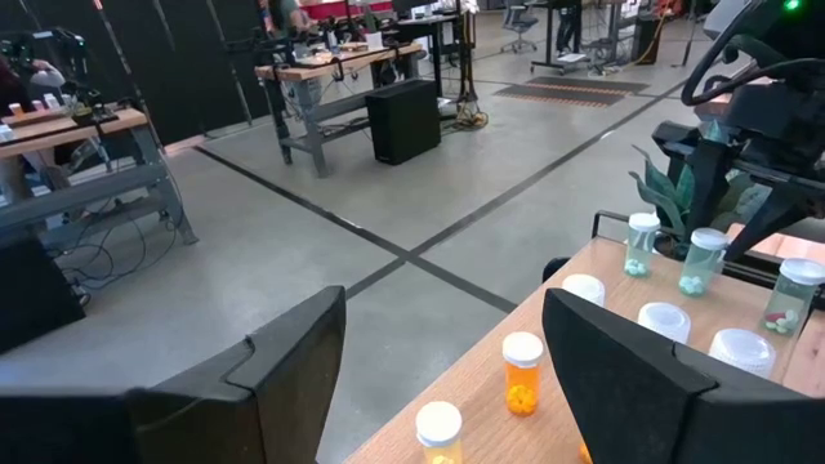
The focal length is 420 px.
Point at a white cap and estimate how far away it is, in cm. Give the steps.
Location: (440, 416)
Endpoints: (415, 424), (462, 424)
Apparent size = 462 − 415 = 47 px
Real size ≈ 2.7 cm
Distance from the camera = focal length × real size / apparent size = 420 × 2.7 / 47 = 24.1 cm
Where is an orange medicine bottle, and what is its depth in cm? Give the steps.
Location: (522, 347)
Endpoints: (505, 374), (539, 374)
Apparent size = 539 − 505 = 34 px
Real size ≈ 2.2 cm
Distance from the camera = focal length × real size / apparent size = 420 × 2.2 / 34 = 27.2 cm
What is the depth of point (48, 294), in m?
2.04
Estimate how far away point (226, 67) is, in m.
4.54
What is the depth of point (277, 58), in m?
3.49
